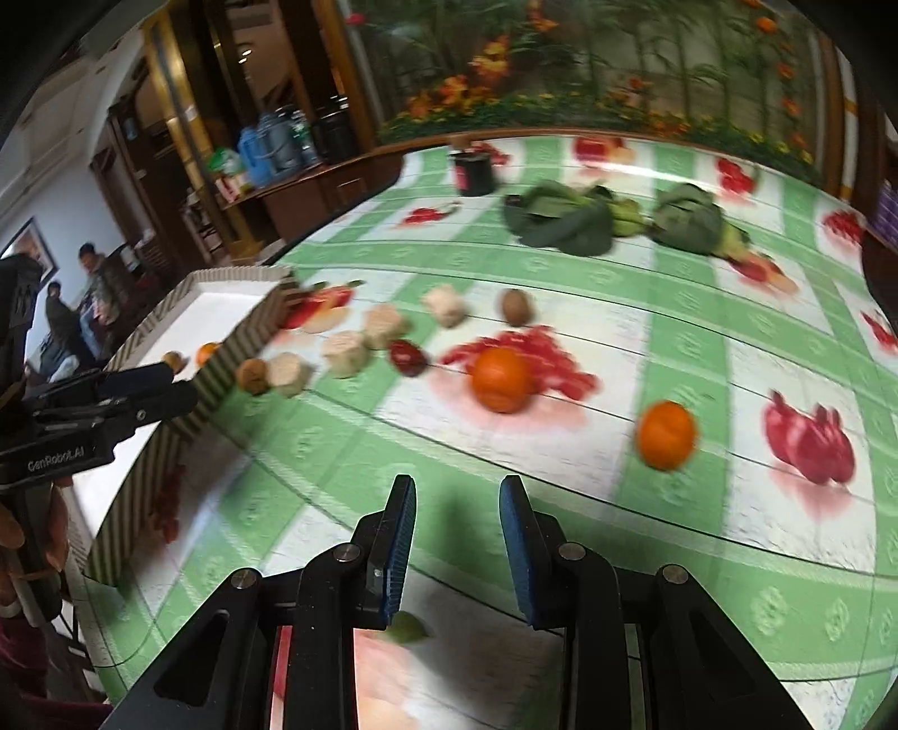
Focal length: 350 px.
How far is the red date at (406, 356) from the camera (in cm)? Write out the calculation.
Actual span ≈ 2.7 cm
Edges: (392, 341), (421, 373)
Span in pixels = sqrt((421 - 392)^2 + (373 - 341)^2) = 43 px
Depth = focal length * actual span / span in pixels = 350 * 2.7 / 43 = 22.0 cm
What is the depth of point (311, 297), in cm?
31.0
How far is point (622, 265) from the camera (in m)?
0.247
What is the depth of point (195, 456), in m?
0.206
